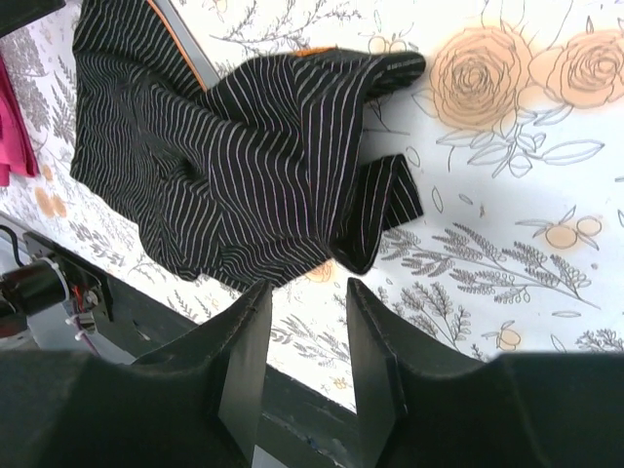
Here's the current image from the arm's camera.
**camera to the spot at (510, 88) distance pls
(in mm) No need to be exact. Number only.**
156

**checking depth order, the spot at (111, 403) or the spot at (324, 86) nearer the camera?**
spot at (111, 403)

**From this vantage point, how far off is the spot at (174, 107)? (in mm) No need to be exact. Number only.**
206

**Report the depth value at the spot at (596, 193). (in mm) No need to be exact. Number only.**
152

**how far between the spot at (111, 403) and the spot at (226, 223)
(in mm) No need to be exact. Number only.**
192

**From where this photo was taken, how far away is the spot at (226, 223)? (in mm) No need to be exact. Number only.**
227

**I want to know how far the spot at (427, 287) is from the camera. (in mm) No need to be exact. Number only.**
211

